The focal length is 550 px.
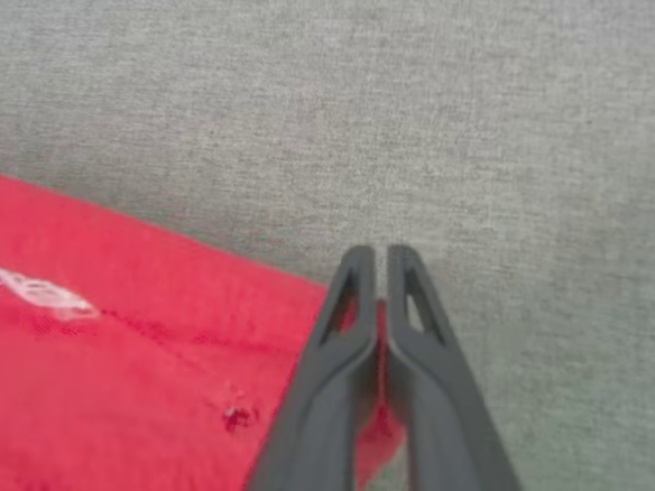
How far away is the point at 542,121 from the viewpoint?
5.91 inches

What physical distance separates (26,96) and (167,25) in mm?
56

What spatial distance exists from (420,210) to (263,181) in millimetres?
48

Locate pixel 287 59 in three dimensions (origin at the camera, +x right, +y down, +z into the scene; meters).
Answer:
(-0.013, -0.060, 0.176)

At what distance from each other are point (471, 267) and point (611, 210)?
0.132ft

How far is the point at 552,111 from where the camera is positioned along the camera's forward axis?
15.0cm

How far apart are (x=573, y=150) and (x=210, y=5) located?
0.429 ft

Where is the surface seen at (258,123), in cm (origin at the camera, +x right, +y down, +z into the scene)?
(-2.1, -3.8, 17.2)

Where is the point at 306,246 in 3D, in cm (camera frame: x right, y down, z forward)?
(-0.6, 0.0, 15.7)

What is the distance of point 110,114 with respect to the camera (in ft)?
0.61

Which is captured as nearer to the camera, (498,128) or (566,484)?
(566,484)

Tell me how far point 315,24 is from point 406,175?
63 millimetres

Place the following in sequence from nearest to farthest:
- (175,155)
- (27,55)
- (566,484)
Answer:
(566,484), (175,155), (27,55)

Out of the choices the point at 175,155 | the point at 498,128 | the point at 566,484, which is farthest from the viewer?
the point at 175,155

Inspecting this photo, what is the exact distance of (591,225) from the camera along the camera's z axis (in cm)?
13.9

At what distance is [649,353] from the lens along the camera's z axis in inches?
5.07

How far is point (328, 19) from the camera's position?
0.583 ft

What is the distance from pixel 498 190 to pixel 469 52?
0.151 ft

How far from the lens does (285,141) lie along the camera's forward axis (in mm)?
168

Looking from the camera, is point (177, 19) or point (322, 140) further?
point (177, 19)

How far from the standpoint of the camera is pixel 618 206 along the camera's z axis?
13.9 centimetres

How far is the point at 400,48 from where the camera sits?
16.8 centimetres
